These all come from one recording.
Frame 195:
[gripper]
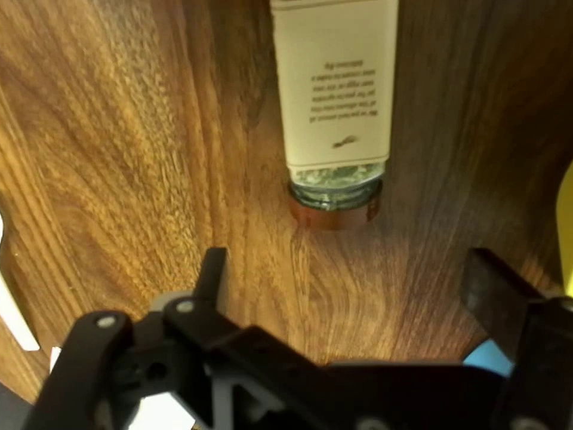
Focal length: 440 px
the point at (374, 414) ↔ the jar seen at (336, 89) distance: 11.8 cm.
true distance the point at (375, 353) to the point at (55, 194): 24.5 cm.
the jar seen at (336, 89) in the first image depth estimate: 16.1 cm.
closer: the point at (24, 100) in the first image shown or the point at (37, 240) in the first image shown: The point at (24, 100) in the first image shown.
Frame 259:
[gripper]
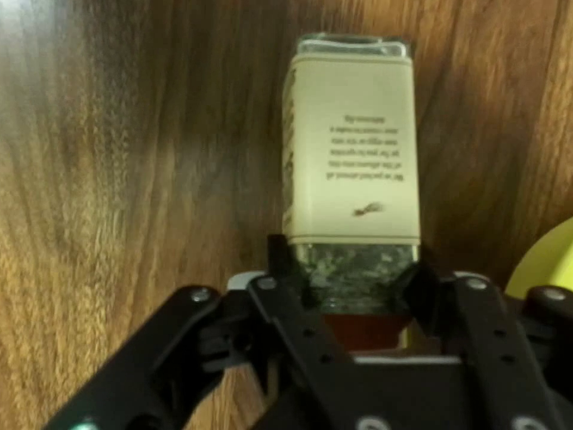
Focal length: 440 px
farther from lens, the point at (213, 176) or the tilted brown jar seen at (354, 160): The point at (213, 176).
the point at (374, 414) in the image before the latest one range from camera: 7.2 cm.
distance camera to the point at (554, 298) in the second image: 12.0 cm.
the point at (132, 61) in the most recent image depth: 20.5 cm.
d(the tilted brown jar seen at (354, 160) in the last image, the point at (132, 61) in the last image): 12.6 cm.
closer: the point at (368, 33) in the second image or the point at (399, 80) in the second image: The point at (399, 80) in the second image.
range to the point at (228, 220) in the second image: 21.7 cm.
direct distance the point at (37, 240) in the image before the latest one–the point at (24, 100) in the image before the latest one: 8.7 cm.
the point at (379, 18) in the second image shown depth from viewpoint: 21.9 cm.
